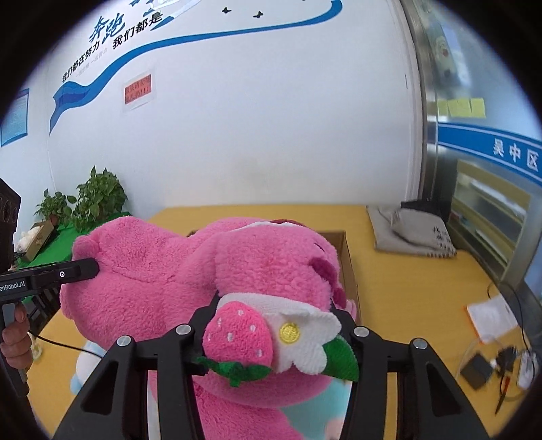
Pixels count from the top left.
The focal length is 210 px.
closer one? the spot at (178, 190) / the grey folded cloth seen at (413, 237)
Use a full sentence. Answer: Of the spot at (178, 190) and the grey folded cloth seen at (413, 237), nearest the camera position is the grey folded cloth seen at (413, 237).
Need depth of the spot at (132, 259) from the camera. Use a full sentence. Answer: The spot at (132, 259) is at a depth of 0.141 m.
Checking: how far is the spot at (175, 228) from my camera right now? Use a full sentence. Answer: The spot at (175, 228) lies at roughly 0.834 m from the camera.
Say how far the spot at (417, 137) is from the grey folded cloth seen at (413, 237). Use a full sentence. Answer: The distance from the spot at (417, 137) to the grey folded cloth seen at (413, 237) is 0.529 m.
Estimate the depth separation of the spot at (271, 198) relative to the spot at (353, 294). Use a full sentence. Answer: Measured from the camera, the spot at (271, 198) sits behind the spot at (353, 294) by 0.640 m.
How much distance separates the camera from the spot at (301, 354)? Use a full sentence. Answer: From the viewpoint of this photo, the spot at (301, 354) is 0.064 m away.
I want to know how far the spot at (417, 137) is from the camera. Use a full sentence. Answer: In this image, the depth of the spot at (417, 137) is roughly 0.704 m.
